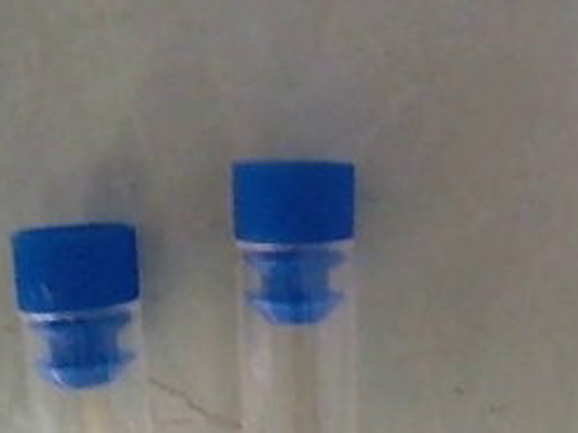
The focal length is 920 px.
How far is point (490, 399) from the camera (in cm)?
12.7
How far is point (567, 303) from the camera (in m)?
0.126
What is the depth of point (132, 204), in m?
0.125
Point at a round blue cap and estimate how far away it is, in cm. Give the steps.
Location: (291, 202)
Edges: (235, 202), (354, 202)
Span in the image = 354 - 235 = 119 px
Real span ≈ 1.5 cm
Distance from the camera = focal length * real span / span in the image = 920 * 1.5 / 119 = 11.6 cm
